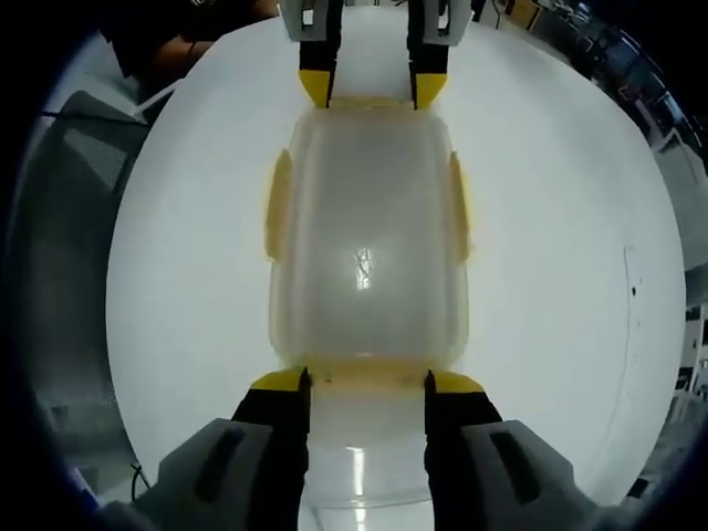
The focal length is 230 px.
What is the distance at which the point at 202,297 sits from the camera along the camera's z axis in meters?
0.13

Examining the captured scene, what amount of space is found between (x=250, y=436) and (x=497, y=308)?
14.4 cm

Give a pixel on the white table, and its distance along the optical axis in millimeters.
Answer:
[554, 277], 132 millimeters

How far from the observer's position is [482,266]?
13.3 centimetres

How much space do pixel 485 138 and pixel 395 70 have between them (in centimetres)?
11.0

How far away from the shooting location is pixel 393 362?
0.12 metres

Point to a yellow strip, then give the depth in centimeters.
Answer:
(365, 371), 12.3 centimeters

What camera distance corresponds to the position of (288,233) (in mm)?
132

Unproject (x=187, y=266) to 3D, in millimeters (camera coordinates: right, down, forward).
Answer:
(-126, -2, 133)

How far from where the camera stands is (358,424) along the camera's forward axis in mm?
118

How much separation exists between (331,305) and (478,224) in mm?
105

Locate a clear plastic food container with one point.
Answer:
(366, 243)

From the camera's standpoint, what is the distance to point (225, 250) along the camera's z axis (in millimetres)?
135

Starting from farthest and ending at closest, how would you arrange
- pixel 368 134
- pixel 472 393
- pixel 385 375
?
pixel 368 134, pixel 385 375, pixel 472 393

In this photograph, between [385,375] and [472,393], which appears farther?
[385,375]

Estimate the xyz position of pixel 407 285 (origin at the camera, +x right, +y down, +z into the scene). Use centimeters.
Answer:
(2.4, 0.9, 12.7)

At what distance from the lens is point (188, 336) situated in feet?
0.41

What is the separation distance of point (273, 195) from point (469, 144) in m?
0.15

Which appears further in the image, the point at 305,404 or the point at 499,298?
the point at 499,298

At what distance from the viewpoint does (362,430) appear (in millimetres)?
117
